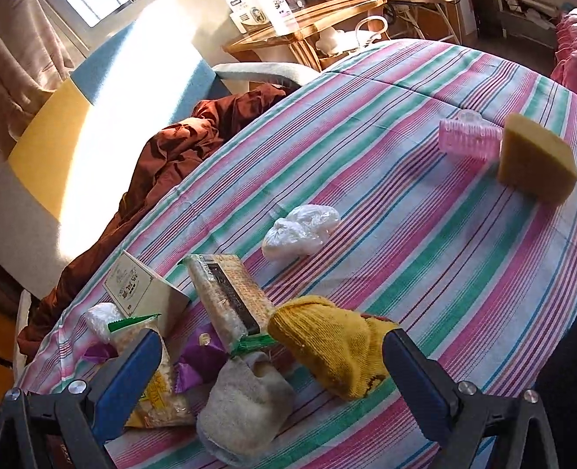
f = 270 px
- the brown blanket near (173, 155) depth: 53 centimetres
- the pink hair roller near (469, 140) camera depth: 19 centimetres
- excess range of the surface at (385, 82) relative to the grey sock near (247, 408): 20 centimetres
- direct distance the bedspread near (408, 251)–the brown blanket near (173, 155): 52 centimetres
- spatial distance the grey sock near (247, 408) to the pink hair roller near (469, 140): 28 centimetres
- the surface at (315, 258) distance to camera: 23 centimetres
